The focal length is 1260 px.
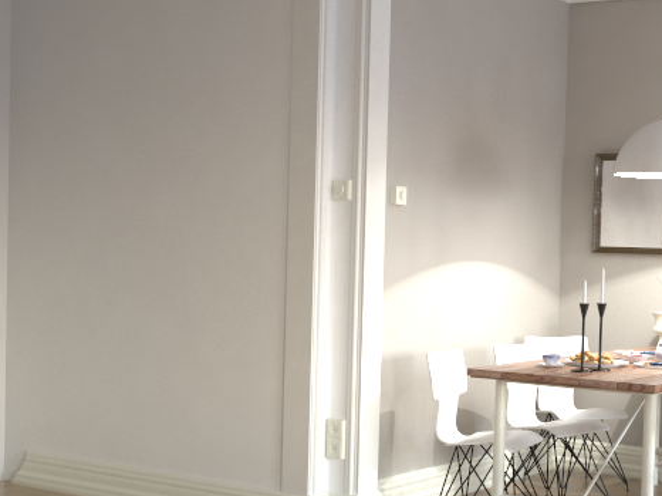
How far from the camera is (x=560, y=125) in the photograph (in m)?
7.14

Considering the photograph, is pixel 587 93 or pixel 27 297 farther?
pixel 587 93

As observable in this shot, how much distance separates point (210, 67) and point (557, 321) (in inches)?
103

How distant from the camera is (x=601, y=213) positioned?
23.0 feet

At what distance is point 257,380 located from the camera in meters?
5.59

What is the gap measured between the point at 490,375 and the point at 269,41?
1741 mm

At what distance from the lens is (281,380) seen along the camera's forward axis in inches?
217

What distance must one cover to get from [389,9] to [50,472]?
2822 mm

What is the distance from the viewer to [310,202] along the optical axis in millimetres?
5414

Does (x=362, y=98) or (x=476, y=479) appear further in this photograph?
(x=476, y=479)

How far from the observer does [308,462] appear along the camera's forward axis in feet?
17.7

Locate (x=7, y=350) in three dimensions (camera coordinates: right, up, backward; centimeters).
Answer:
(-163, -52, -661)

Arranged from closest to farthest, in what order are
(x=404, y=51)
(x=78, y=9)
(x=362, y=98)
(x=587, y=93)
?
1. (x=362, y=98)
2. (x=404, y=51)
3. (x=78, y=9)
4. (x=587, y=93)

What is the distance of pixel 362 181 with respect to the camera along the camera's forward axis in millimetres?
5425

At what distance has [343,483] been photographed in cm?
546

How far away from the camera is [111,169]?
617cm

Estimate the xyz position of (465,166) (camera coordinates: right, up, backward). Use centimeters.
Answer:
(68, 41, -634)

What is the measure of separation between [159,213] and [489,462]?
7.02 feet

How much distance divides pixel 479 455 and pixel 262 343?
5.17 ft

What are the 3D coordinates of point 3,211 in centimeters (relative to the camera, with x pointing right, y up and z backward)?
(-164, 18, -659)

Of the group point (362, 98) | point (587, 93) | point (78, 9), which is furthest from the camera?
point (587, 93)

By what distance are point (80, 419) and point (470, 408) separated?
194 cm

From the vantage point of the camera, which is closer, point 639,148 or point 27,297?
point 639,148
